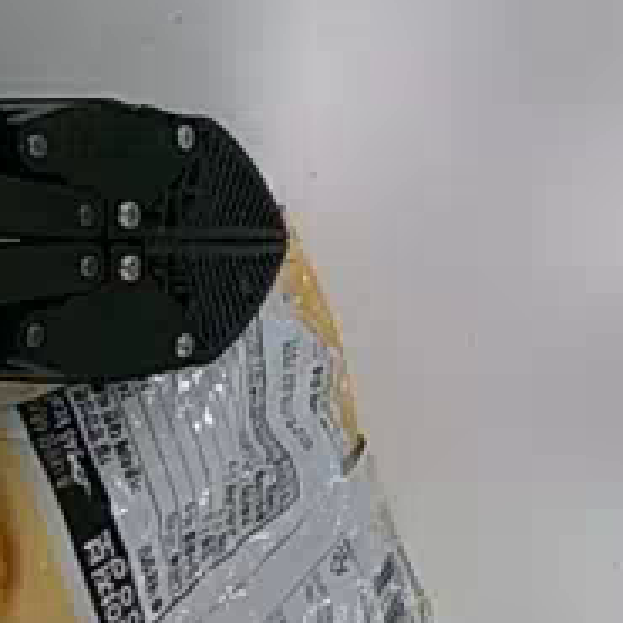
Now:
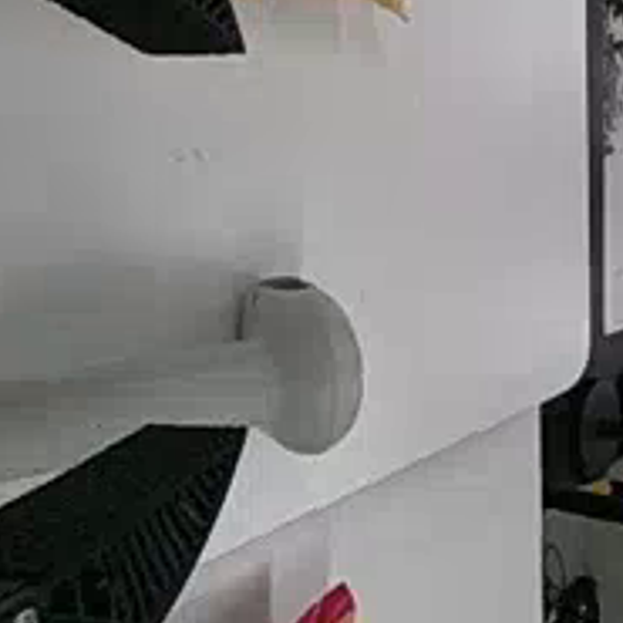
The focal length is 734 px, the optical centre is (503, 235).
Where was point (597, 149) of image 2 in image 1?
out of view
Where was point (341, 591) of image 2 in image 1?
out of view
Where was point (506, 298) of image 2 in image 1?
out of view
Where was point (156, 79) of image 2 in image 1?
out of view
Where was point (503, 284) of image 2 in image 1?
out of view
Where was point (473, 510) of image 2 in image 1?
out of view
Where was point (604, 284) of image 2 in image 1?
out of view
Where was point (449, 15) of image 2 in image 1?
out of view
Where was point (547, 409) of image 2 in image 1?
out of view
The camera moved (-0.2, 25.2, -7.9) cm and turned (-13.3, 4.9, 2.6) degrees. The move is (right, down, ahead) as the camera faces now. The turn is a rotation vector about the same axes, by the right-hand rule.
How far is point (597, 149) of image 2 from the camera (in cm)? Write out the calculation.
Match in image 1: out of view, so can't triangulate
Depth ≈ 244.3 cm
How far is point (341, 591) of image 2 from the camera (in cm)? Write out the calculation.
Match in image 1: out of view, so can't triangulate
Depth ≈ 39.9 cm
